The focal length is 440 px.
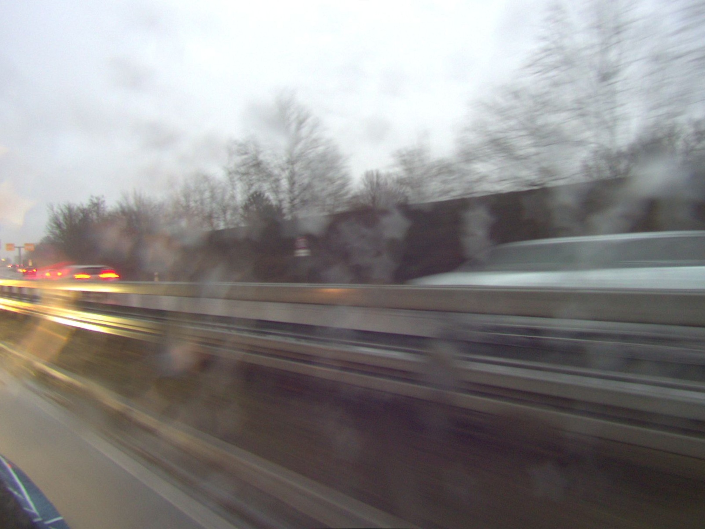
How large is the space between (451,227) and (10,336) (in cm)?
1909

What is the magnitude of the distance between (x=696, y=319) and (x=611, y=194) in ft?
65.6

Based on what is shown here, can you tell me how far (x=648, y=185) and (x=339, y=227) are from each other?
17427 millimetres

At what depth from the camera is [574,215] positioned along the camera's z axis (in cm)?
1934

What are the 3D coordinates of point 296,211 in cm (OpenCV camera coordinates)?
(-429, -396, 3423)

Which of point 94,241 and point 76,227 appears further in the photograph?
point 76,227

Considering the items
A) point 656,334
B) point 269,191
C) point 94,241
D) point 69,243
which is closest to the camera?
point 656,334

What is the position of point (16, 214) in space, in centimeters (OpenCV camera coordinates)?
(-1279, -187, 1720)

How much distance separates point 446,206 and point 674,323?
25686mm

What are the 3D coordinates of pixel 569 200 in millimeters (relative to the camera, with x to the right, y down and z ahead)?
(9929, -2836, 19789)

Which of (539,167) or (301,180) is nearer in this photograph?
(539,167)

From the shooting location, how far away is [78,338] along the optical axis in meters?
9.11

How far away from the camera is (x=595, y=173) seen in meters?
23.6

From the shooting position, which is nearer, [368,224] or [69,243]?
[368,224]

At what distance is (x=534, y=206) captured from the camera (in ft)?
67.9

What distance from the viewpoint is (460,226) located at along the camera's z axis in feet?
78.1

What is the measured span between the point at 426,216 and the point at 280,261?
12351 millimetres

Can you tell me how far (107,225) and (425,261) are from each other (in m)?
49.6

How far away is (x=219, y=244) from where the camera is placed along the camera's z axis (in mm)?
42802

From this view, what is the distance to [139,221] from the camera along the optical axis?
176ft

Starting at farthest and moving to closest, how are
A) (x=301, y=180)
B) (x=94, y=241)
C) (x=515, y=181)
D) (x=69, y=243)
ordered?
(x=69, y=243) → (x=94, y=241) → (x=301, y=180) → (x=515, y=181)

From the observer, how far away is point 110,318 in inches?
288

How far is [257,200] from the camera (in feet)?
112
